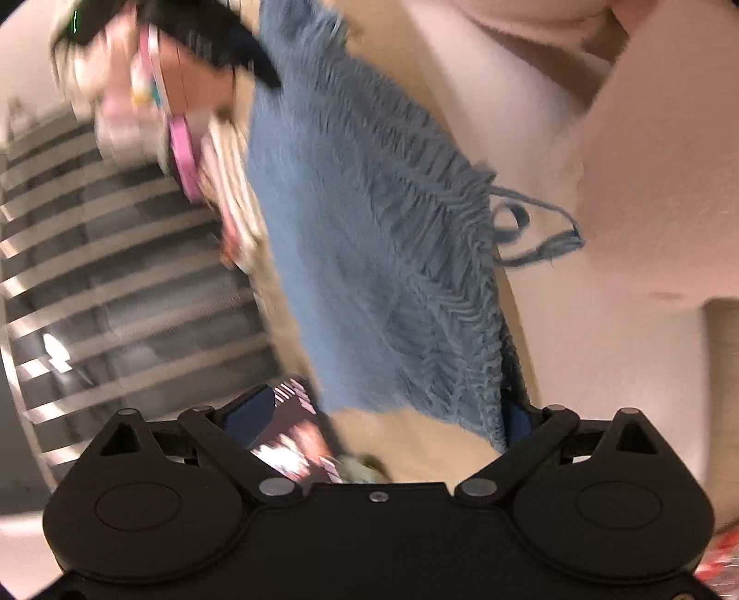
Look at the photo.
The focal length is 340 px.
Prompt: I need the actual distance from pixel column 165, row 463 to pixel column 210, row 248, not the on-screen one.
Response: 96.0 cm

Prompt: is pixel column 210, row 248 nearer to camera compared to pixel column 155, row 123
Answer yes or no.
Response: no

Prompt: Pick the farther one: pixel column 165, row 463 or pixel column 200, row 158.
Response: pixel column 200, row 158

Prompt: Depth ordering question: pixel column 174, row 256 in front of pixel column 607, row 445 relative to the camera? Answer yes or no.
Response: no

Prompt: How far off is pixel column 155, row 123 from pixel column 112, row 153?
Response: 21.5 cm

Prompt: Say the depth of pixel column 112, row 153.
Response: 67.5 cm

